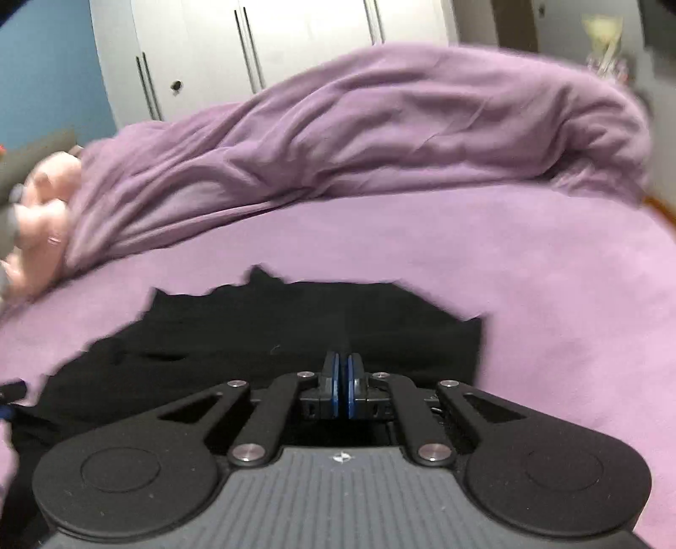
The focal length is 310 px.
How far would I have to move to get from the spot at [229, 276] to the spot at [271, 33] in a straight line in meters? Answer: around 1.96 meters
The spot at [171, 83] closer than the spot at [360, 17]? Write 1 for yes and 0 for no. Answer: 0
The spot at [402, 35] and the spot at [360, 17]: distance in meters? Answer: around 0.28 meters
